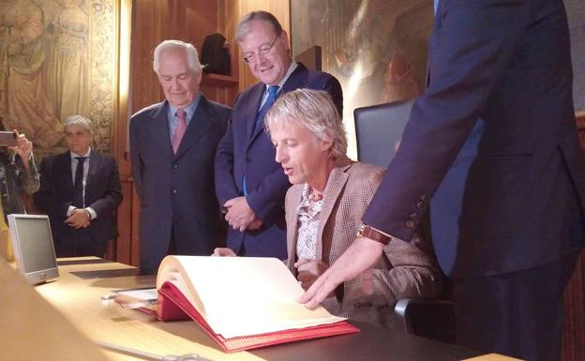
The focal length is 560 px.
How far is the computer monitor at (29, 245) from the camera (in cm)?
194.5
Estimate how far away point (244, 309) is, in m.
1.05
